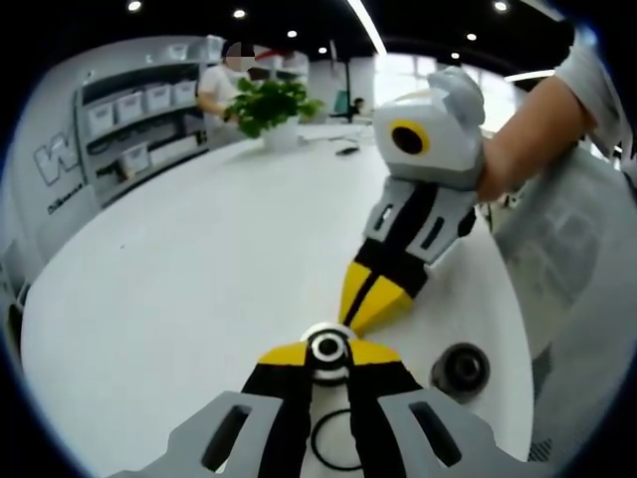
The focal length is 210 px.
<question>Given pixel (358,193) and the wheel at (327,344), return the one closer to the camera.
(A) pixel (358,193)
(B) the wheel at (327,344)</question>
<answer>(B) the wheel at (327,344)</answer>
